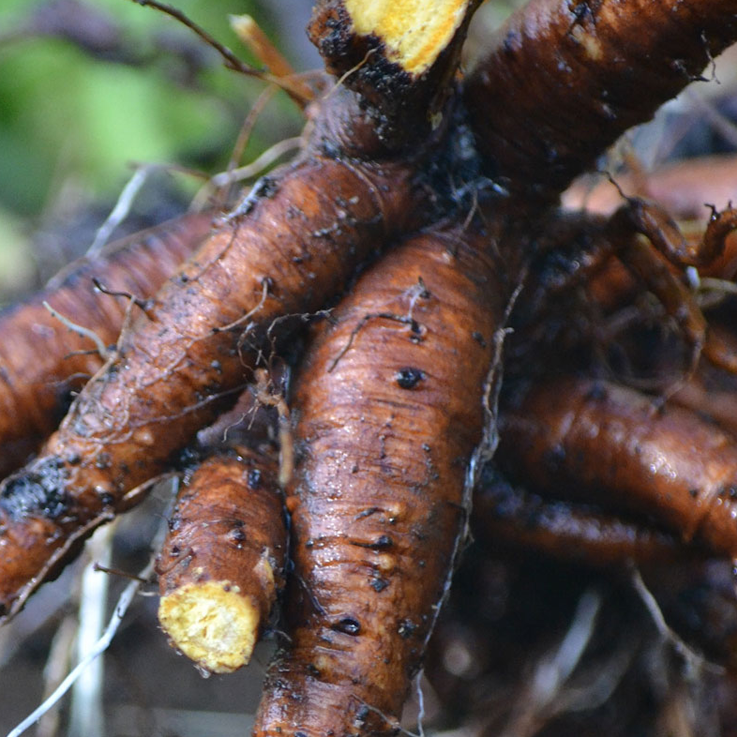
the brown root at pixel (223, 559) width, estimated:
1.7 centimeters.
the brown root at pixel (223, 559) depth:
23.0 centimeters.
